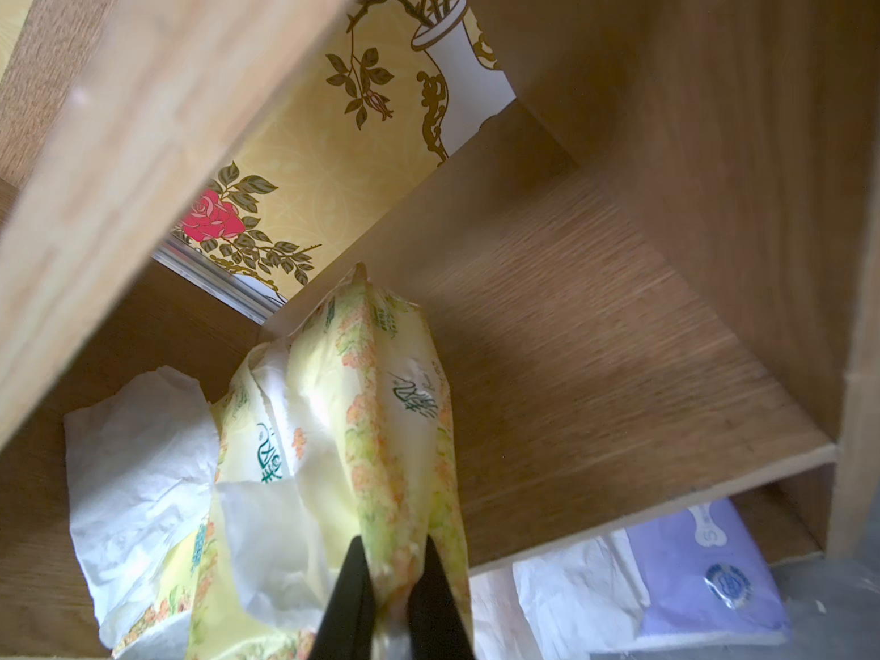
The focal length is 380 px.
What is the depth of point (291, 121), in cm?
48.7
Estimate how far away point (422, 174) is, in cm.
51.3
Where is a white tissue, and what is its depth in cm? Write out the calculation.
Position in the image: (143, 445)
Endpoints: (138, 376), (151, 604)
Span in pixels = √((151 − 138)² + (604 − 376)²) = 228 px
Physical span ≈ 12.4 cm
Distance from the camera = focal length × physical span ÷ span in pixels = 380 × 12.4 ÷ 228 = 20.7 cm
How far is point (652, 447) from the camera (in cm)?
12.6
